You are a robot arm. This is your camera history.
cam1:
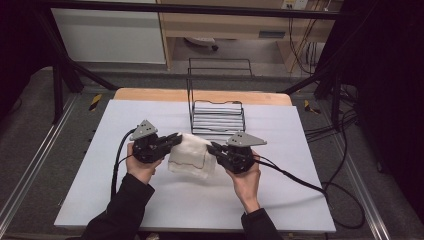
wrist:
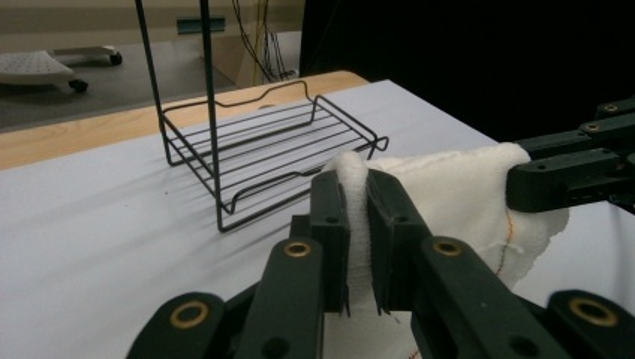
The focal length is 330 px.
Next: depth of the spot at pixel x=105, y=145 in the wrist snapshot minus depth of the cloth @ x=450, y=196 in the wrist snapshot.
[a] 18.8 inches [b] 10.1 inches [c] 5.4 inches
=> b
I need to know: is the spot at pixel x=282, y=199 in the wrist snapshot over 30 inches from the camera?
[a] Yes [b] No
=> b
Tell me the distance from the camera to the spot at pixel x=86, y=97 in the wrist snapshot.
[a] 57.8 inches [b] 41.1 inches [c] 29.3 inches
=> a
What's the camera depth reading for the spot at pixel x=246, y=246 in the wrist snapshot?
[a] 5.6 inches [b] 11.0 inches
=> b
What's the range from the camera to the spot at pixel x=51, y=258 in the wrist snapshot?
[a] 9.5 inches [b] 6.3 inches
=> a
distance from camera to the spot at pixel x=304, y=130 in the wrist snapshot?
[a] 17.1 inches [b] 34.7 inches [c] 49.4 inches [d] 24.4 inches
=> a
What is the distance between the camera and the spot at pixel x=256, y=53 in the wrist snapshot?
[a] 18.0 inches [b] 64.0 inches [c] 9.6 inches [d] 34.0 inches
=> b
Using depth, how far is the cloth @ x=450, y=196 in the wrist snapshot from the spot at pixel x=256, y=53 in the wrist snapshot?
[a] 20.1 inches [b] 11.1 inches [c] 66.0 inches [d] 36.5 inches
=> c
